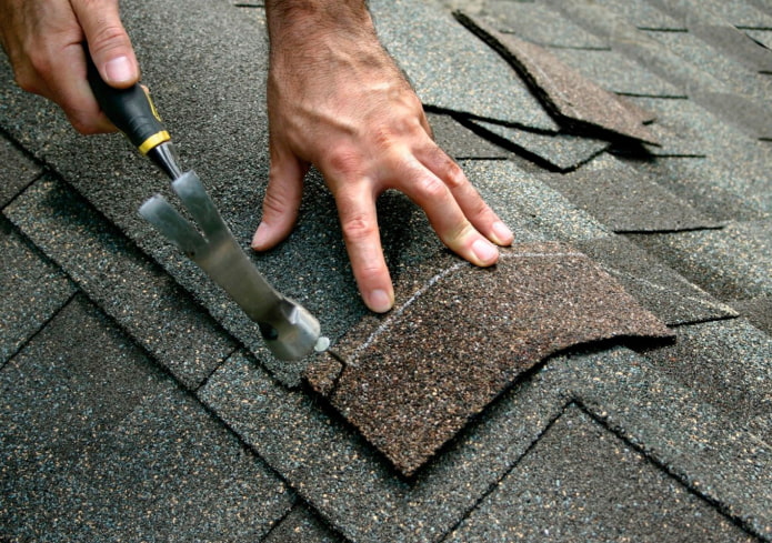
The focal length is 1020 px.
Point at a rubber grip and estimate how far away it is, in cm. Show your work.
Position in the image: (128, 110)
Endpoints: (84, 47), (159, 143)
Size in the image = √((159 − 84)² + (143 − 47)²) = 122 px
True size ≈ 8.5 cm
Depth = focal length × true size ÷ size in the image = 1020 × 8.5 ÷ 122 = 71.1 cm
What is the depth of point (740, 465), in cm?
63.9
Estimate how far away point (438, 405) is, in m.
0.649
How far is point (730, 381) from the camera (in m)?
0.735
